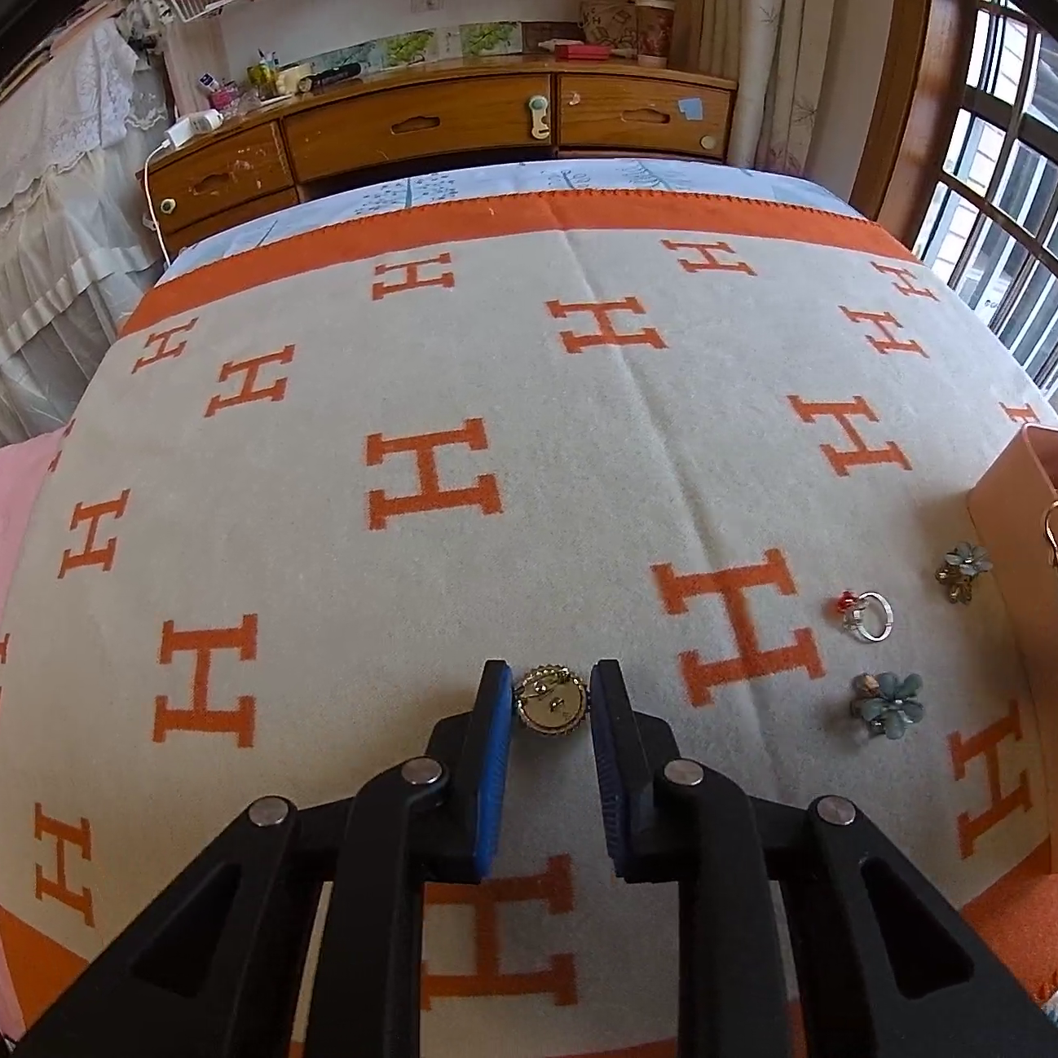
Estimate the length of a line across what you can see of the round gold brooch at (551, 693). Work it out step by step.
Actual span ≈ 1.9 cm
Opposite edges: (551, 664), (551, 736)
Apparent span = 736 - 664 = 72 px
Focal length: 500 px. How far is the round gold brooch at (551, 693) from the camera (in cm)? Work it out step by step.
Depth = focal length × actual span / apparent span = 500 × 1.9 / 72 = 13.2 cm
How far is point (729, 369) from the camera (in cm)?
19.8
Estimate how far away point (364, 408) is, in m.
0.190
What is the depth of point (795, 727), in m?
0.125
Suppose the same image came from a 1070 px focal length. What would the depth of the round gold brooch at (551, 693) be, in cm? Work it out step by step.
Depth = focal length × actual span / apparent span = 1070 × 1.9 / 72 = 28.2 cm
